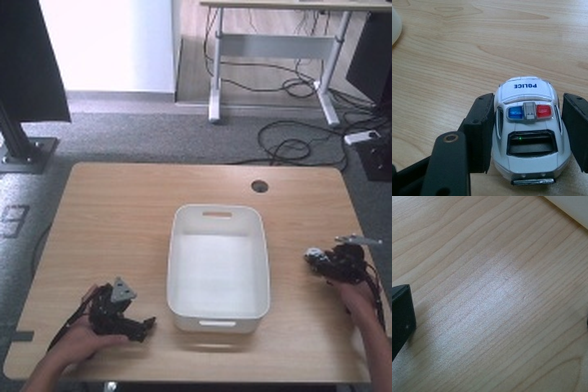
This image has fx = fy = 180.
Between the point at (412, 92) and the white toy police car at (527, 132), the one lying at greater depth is the point at (412, 92).
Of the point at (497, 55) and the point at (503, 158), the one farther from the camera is the point at (497, 55).
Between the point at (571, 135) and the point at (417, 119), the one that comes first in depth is the point at (571, 135).
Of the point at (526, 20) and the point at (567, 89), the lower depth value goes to the point at (567, 89).
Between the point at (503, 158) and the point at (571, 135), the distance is 3.4 cm.
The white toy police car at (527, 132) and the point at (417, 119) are 9.4 cm apart.
